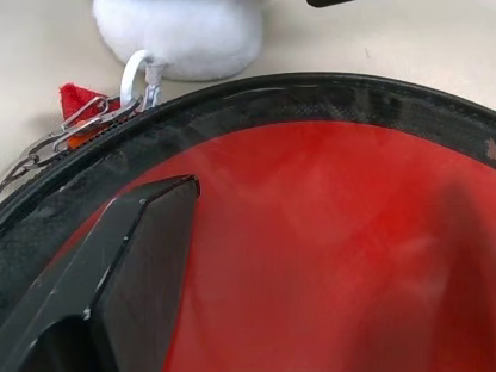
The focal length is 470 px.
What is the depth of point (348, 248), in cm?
11.1
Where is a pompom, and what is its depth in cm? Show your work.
Position in the image: (180, 32)
Edge pixels: (105, 40), (263, 25)
Size in pixels = √((263 − 105)² + (40 − 25)²) = 159 px
Actual size ≈ 4.9 cm
Depth = focal length × actual size ÷ size in pixels = 470 × 4.9 ÷ 159 = 14.5 cm
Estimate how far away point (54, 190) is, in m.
0.106
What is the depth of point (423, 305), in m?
0.104
